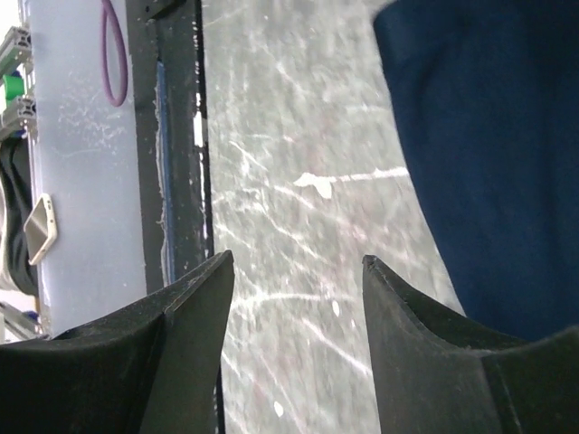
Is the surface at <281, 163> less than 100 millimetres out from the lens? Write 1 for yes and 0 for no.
0

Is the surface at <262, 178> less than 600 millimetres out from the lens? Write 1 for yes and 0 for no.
1

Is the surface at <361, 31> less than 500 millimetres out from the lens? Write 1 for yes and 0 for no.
1

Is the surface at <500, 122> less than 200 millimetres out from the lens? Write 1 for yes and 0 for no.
1

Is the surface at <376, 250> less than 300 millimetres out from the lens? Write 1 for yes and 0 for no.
1

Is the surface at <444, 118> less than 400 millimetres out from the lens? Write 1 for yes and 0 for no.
1

